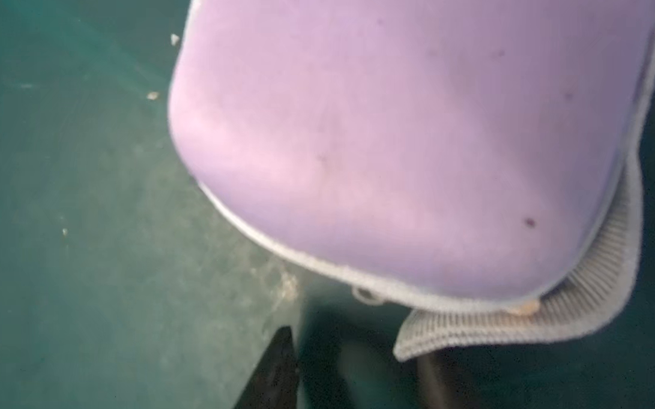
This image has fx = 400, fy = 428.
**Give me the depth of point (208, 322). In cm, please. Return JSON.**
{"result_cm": 11.5}

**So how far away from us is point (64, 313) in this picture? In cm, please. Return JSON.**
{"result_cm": 12.4}

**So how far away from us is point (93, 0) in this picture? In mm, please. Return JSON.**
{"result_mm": 119}

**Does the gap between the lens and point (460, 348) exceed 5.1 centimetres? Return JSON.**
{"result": true}

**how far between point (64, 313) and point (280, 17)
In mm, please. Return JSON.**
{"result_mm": 102}

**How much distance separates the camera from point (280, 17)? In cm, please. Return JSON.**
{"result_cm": 7.1}

